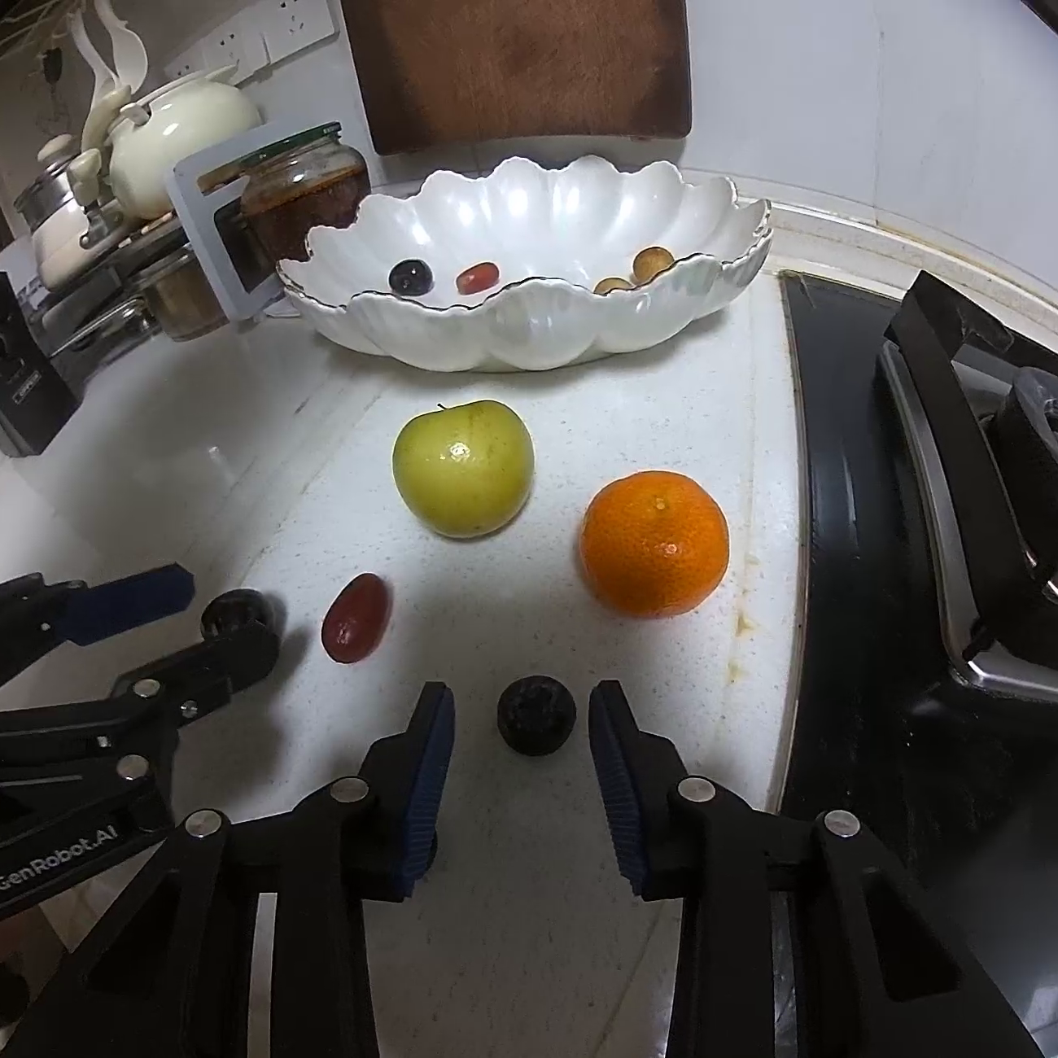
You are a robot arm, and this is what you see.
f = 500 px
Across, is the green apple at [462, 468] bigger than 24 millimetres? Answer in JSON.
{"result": true}
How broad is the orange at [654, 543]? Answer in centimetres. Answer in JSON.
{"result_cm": 4.5}
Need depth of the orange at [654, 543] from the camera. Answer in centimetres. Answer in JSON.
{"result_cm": 13.3}
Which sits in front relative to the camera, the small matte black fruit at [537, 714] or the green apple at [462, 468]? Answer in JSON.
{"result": "small matte black fruit"}
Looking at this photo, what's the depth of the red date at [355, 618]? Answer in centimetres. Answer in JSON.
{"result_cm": 15.4}
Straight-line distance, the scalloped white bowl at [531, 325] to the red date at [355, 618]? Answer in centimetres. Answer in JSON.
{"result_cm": 12.1}
